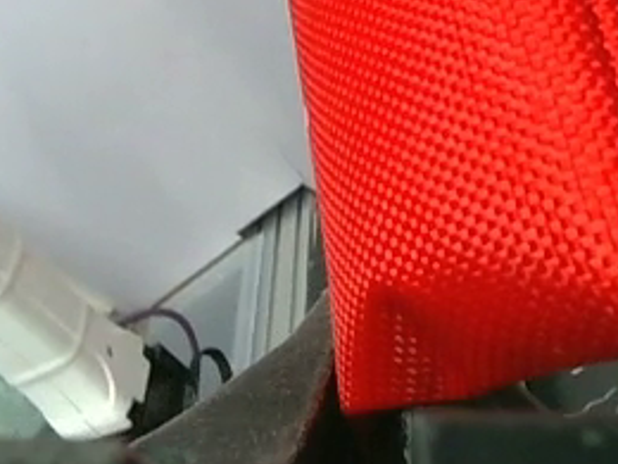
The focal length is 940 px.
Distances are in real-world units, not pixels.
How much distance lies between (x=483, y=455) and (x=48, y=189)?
0.929 m

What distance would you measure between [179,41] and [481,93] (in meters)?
0.754

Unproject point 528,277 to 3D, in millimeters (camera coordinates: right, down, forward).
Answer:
(17, 3, 71)

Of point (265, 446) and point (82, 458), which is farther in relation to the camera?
point (265, 446)

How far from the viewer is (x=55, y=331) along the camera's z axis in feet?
1.910

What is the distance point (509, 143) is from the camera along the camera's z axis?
73 mm

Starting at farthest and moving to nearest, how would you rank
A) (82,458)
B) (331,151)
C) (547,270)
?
1. (331,151)
2. (547,270)
3. (82,458)

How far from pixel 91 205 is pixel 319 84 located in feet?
2.877

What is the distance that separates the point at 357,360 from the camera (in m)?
0.087

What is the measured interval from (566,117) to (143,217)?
2.958 ft

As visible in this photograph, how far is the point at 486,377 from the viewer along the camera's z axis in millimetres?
89

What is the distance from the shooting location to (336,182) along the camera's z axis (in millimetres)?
90

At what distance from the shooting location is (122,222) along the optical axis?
0.958 metres

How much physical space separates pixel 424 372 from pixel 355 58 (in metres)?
0.031

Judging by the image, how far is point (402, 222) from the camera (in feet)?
0.266

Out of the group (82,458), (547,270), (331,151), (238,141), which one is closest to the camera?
(82,458)

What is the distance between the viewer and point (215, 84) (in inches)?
32.76

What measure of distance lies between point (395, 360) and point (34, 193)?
89.6cm

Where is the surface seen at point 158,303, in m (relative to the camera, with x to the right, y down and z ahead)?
(-0.158, 0.075, 1.034)

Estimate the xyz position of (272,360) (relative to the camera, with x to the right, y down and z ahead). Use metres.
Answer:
(-0.004, 0.013, 0.101)

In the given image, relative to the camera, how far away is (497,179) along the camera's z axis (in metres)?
0.074

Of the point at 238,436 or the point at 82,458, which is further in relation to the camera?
the point at 238,436
